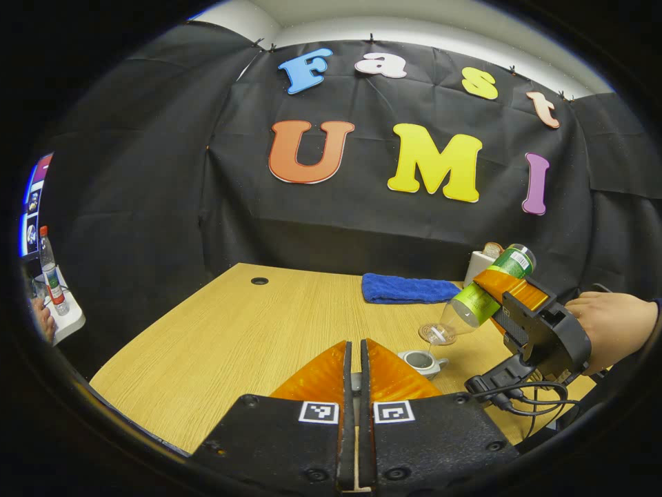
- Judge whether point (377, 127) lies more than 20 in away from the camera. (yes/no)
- yes
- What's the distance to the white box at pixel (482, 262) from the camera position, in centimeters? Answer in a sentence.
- The range from the camera to the white box at pixel (482, 262) is 56.6 cm.
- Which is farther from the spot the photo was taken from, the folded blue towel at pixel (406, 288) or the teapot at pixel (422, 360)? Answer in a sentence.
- Of the folded blue towel at pixel (406, 288) and the teapot at pixel (422, 360), the more remote from the camera is the folded blue towel.
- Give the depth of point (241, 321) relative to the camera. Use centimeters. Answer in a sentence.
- The depth of point (241, 321) is 40.3 cm.
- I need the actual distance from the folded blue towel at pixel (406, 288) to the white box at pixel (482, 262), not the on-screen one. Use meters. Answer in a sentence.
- The distance of the folded blue towel at pixel (406, 288) from the white box at pixel (482, 262) is about 0.267 m.
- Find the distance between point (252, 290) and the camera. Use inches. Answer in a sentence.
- Point (252, 290) appears at a camera distance of 22.0 in.
